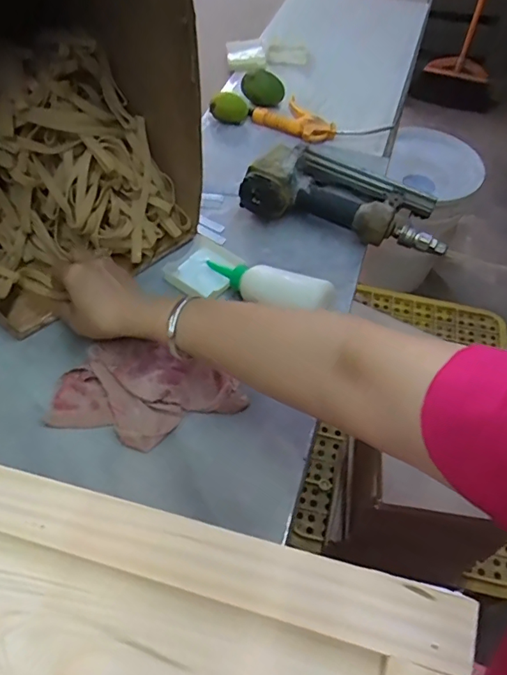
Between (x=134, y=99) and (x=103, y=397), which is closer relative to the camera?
(x=103, y=397)

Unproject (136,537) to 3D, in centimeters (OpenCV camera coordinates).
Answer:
(-4.8, 8.2, 20.4)

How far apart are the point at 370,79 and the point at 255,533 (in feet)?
3.206

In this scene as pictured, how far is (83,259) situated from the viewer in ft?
1.731

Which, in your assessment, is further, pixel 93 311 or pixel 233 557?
pixel 93 311

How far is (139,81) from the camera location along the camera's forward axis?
535mm

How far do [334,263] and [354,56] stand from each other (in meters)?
0.648

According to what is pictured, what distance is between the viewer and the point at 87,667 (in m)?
0.186

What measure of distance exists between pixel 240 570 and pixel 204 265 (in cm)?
44.6

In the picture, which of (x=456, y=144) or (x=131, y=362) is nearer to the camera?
(x=131, y=362)

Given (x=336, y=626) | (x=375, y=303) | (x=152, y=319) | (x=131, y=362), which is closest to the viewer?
(x=336, y=626)

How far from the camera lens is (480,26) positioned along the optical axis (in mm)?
1986

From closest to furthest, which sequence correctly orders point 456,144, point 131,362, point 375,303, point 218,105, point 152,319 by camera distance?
point 152,319 < point 131,362 < point 218,105 < point 375,303 < point 456,144

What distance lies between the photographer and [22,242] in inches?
22.62

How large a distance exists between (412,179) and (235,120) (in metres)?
0.611

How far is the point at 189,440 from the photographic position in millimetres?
480

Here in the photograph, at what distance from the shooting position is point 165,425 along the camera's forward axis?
484mm

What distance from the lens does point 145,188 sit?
0.576 m

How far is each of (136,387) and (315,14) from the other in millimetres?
937

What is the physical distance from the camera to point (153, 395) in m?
0.493

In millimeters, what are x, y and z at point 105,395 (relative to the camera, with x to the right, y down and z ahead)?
(-148, 58, 497)

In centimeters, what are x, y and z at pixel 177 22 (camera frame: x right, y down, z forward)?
(-6.9, -28.6, 45.0)

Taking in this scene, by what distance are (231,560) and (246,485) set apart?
269 millimetres
